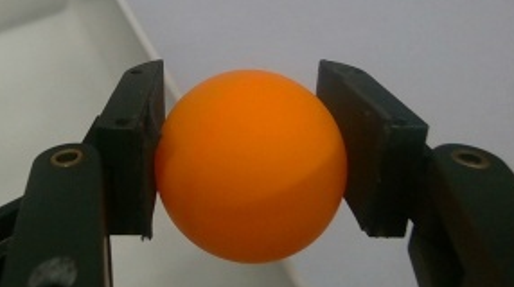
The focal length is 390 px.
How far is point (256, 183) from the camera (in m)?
0.078
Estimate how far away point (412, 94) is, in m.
0.260
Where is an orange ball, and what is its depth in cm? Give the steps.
Position in the image: (252, 155)
Edges: (159, 143), (344, 189)
Size in pixels = √((344 - 159)² + (189 - 143)²) = 191 px
Physical size ≈ 4.2 cm
Distance = focal length × physical size / size in pixels = 390 × 4.2 / 191 = 8.6 cm
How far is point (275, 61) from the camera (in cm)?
26.2
